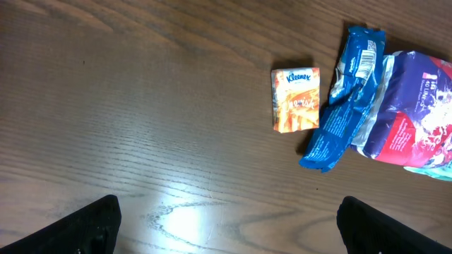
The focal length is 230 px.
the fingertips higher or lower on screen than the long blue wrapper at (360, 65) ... lower
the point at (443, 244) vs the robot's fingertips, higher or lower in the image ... lower
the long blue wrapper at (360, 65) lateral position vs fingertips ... 15.7 centimeters right
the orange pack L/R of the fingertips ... right
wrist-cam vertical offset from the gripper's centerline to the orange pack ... 0.4 centimeters up
